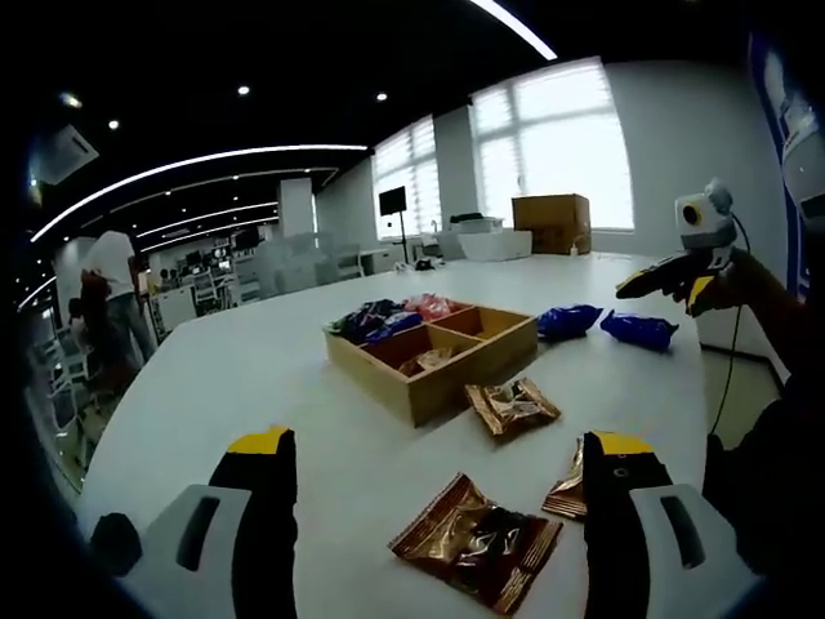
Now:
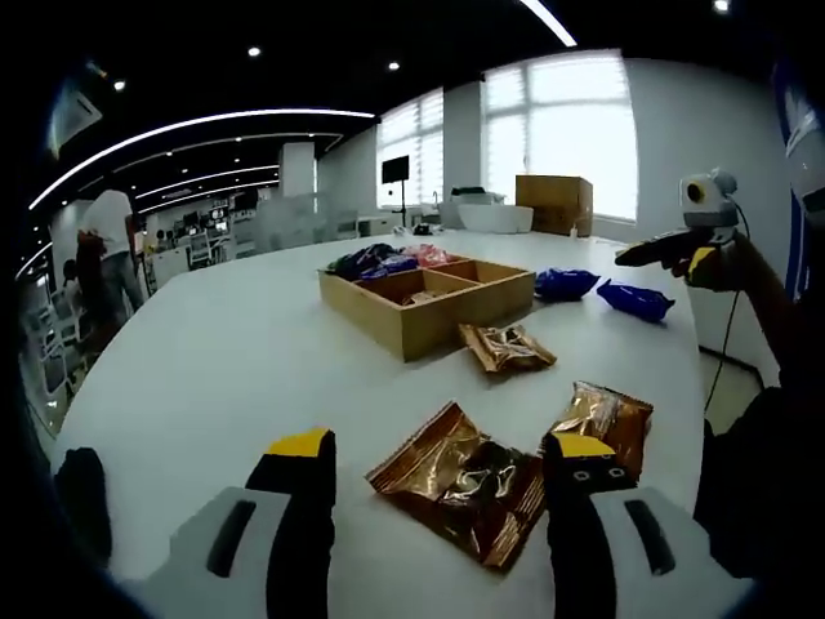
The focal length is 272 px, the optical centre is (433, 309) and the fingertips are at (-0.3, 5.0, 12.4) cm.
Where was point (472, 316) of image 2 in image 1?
[478, 373]
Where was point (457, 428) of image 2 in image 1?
[466, 497]
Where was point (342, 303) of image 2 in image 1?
[349, 366]
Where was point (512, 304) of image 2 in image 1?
[517, 352]
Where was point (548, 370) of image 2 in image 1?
[553, 424]
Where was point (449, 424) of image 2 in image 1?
[459, 495]
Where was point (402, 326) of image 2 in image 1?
[410, 398]
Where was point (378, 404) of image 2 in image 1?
[392, 474]
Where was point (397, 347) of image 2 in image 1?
[406, 415]
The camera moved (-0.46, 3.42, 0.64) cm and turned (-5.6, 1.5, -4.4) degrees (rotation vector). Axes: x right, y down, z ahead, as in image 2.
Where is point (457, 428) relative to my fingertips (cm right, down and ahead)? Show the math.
Match in image 1: (466, 497)
Lens distortion: too large to triangulate
Depth by eye ≈ 13.1 cm
Right of the camera ≈ 1.2 cm
Down from the camera ≈ 6.1 cm
Offset = (right, down, depth) - fingertips = (1.2, 6.1, 13.1) - (-0.3, 5.0, 12.4) = (1.5, 1.1, 0.7) cm
Would the fingertips close on that exact spot? maybe
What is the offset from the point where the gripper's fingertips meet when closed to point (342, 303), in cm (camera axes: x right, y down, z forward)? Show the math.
Match in image 1: (349, 366)
Lens distortion: too large to triangulate
Depth by eye ≈ 30.1 cm
Right of the camera ≈ -10.5 cm
Down from the camera ≈ -0.7 cm
Offset = (right, down, depth) - fingertips = (-10.5, -0.7, 30.1) - (-0.3, 5.0, 12.4) = (-10.2, -5.7, 17.7) cm
Would the fingertips close on that exact spot? no
